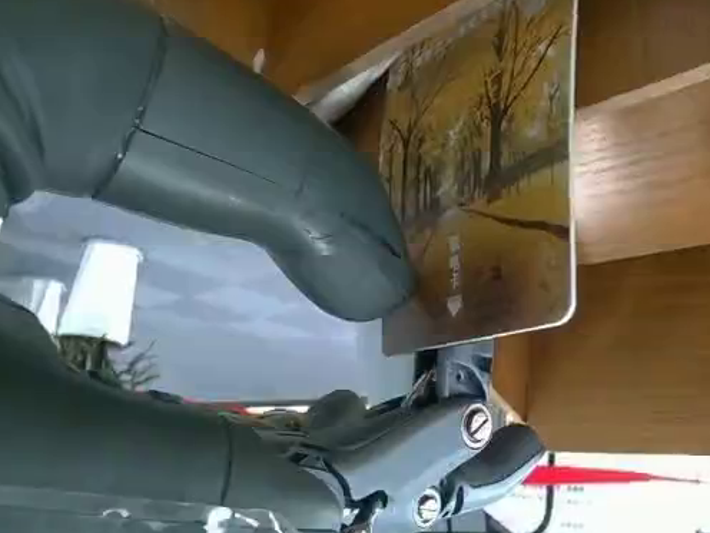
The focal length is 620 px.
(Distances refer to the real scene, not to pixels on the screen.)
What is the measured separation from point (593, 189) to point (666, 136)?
28mm

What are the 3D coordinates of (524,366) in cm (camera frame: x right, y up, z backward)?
(5.9, -3.4, -20.8)

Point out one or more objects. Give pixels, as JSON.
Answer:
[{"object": "card", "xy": [485, 159]}]

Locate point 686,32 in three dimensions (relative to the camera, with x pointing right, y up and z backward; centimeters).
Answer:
(5.0, 3.6, -9.1)

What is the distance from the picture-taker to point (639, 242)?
191mm

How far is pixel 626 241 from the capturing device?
19.3 cm

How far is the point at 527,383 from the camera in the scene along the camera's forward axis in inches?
8.23

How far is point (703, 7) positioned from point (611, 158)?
85 mm

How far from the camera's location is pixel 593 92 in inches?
3.94

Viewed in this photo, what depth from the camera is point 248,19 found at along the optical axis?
143 mm

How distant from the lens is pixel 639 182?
0.17 m

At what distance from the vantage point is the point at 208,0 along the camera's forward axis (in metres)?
0.14

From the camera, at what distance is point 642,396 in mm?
180

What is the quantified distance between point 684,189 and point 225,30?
0.13m
